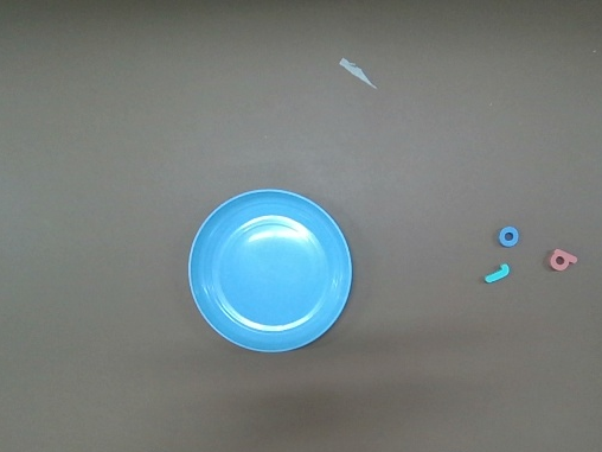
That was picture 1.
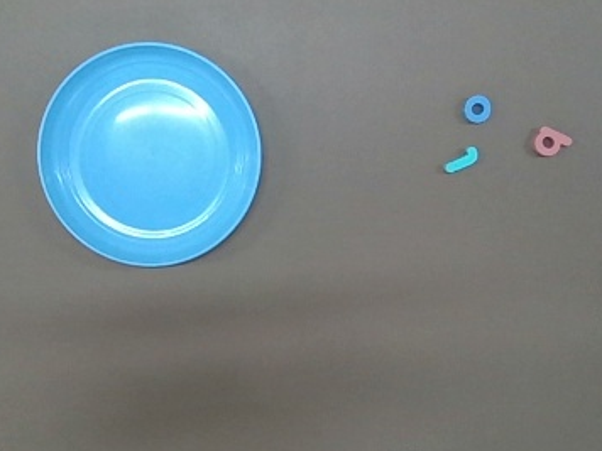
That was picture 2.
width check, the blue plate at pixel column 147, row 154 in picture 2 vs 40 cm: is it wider no
